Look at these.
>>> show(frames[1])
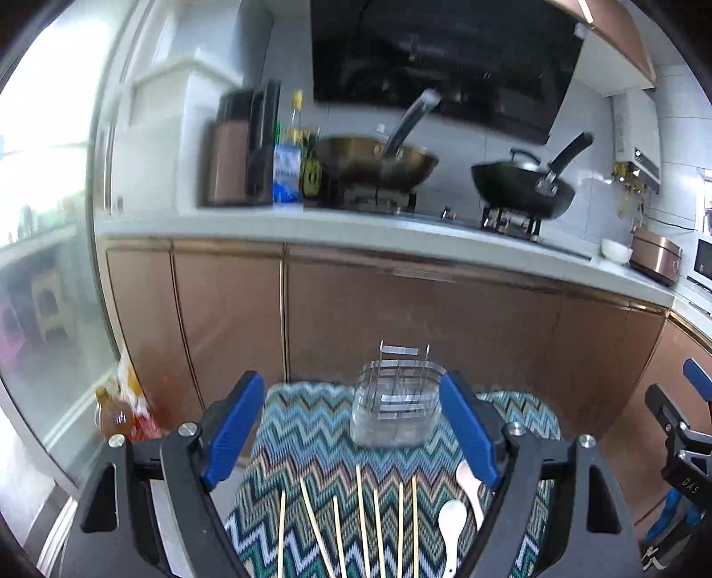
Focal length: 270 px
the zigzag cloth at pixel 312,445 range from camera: 41 cm
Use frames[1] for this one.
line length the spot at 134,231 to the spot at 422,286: 62 cm
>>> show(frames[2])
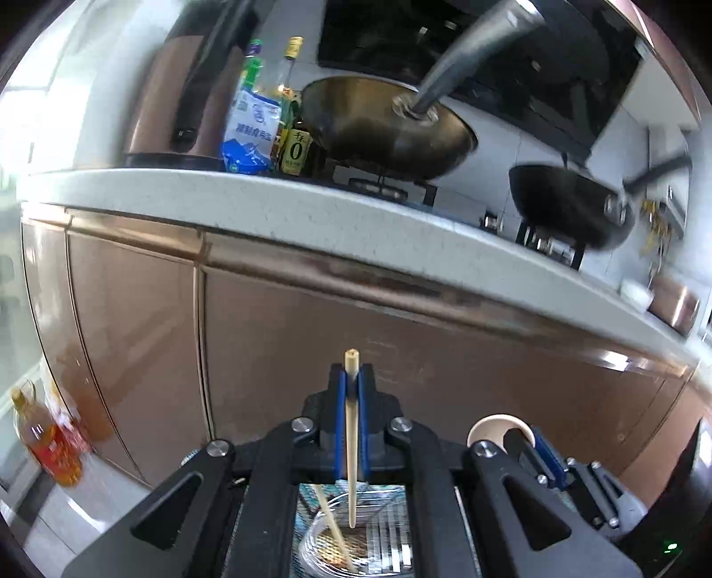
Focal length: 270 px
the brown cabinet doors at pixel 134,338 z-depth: 25 cm
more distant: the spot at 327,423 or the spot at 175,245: the spot at 175,245
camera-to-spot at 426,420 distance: 27 cm
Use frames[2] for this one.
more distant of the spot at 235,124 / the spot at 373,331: the spot at 235,124
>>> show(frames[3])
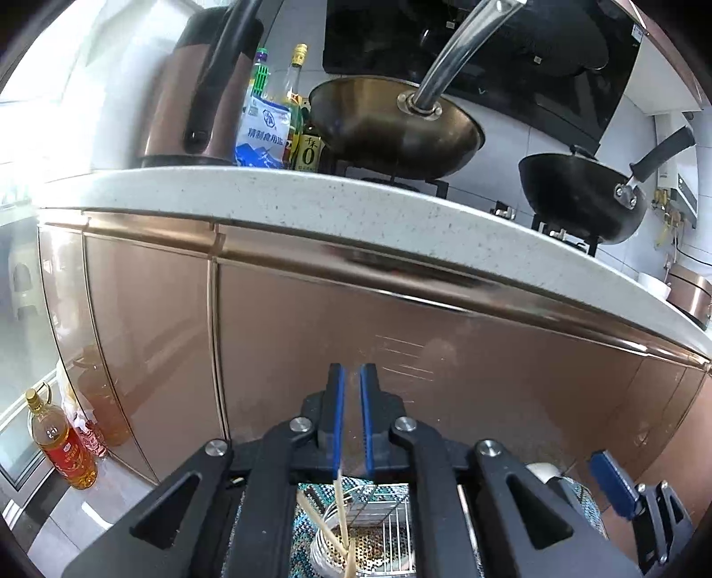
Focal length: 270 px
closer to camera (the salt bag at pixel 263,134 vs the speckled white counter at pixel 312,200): the speckled white counter
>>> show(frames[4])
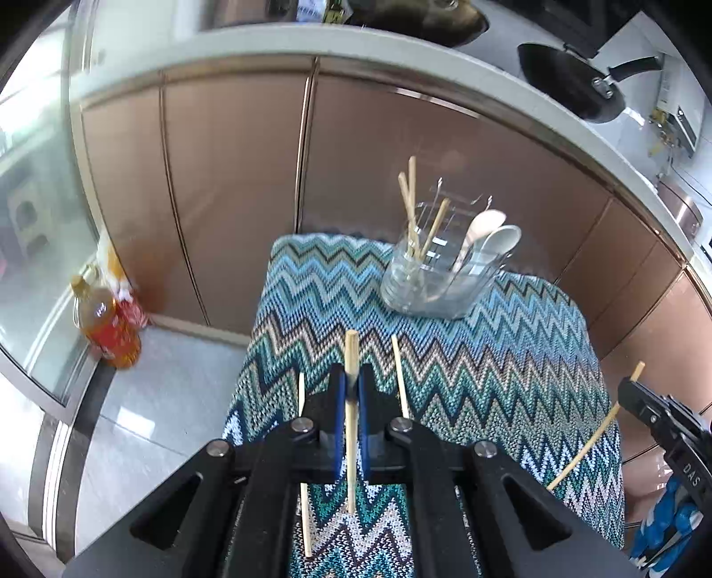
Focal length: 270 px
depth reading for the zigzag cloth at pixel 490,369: 33 cm
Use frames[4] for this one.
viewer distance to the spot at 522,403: 30 cm
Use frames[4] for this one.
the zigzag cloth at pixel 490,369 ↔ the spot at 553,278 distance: 35 cm
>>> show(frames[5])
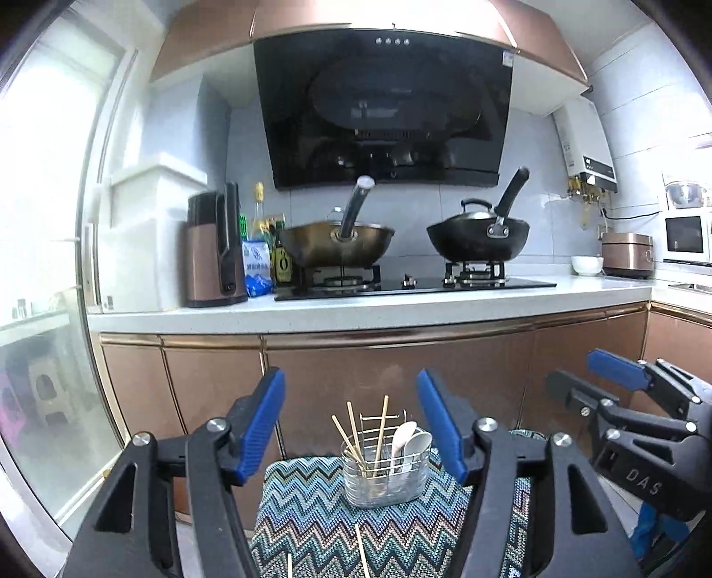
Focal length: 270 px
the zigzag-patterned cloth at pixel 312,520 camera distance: 35 cm
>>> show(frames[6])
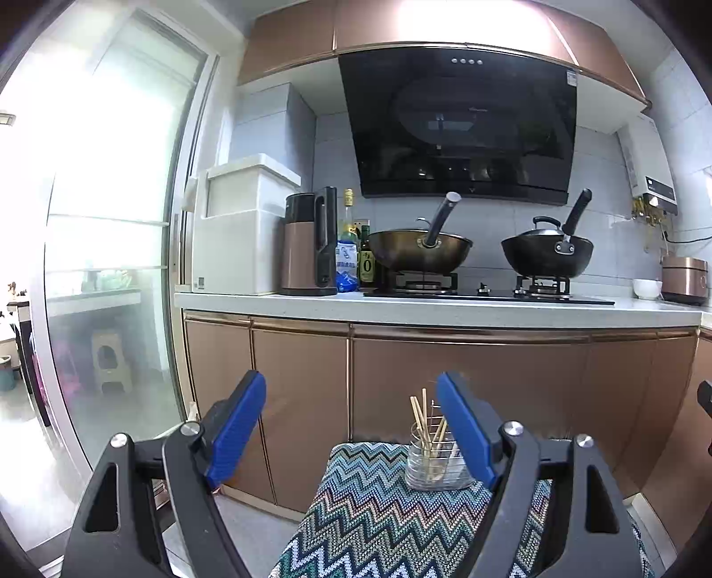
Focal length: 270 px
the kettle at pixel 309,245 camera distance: 65 cm
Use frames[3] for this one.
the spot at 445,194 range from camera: 48 cm
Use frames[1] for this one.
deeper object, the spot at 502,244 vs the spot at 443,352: the spot at 443,352
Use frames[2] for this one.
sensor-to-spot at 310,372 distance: 25 cm
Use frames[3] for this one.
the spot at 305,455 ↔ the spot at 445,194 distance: 51 cm
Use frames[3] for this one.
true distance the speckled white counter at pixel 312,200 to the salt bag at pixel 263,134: 32 cm
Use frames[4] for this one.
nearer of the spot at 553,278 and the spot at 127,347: the spot at 553,278
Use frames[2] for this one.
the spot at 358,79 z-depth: 28 cm
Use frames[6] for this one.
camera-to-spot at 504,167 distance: 85 cm
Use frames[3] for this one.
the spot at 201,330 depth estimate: 26 cm
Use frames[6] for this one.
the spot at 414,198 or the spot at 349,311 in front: the spot at 349,311
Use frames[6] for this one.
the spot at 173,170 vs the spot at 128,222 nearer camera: the spot at 128,222
